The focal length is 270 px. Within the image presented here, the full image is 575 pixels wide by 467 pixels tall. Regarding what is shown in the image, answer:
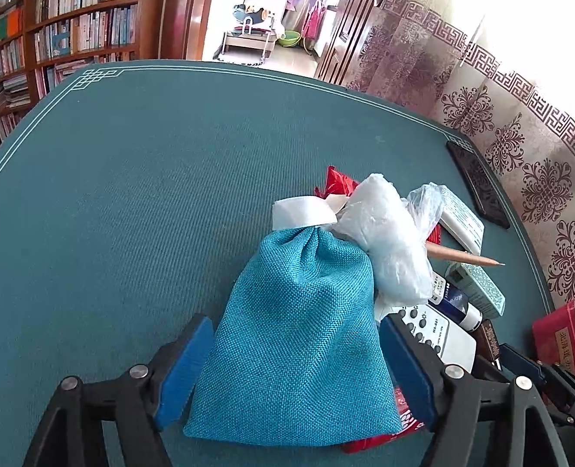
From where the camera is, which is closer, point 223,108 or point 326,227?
point 326,227

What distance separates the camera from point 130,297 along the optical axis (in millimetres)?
137

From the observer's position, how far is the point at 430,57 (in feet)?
1.31

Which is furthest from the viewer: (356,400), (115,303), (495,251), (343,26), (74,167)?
(343,26)

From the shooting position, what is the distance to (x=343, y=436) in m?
0.09

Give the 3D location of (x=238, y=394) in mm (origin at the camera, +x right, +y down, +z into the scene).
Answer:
(-22, 70, 100)

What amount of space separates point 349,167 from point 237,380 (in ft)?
0.71

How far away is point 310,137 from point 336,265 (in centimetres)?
18.4

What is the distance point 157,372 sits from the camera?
0.07 meters

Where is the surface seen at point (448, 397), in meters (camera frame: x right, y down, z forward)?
(0.048, 0.048, 0.058)

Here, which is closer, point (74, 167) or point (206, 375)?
point (206, 375)

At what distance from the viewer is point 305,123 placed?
0.28 metres

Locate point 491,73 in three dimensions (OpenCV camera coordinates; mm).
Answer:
(378, -309, 324)

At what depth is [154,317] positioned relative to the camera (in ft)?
0.44

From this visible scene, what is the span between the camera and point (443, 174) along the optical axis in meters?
0.31

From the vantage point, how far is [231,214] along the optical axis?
190 millimetres

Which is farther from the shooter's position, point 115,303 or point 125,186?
point 125,186

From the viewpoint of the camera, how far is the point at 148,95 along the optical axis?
261 millimetres

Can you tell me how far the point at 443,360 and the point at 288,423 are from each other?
4.68 inches

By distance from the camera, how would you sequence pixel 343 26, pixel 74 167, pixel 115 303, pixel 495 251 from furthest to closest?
pixel 343 26, pixel 495 251, pixel 74 167, pixel 115 303

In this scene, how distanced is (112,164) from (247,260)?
0.15 meters

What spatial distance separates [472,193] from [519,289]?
0.480 ft

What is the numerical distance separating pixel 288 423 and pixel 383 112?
1.355 feet
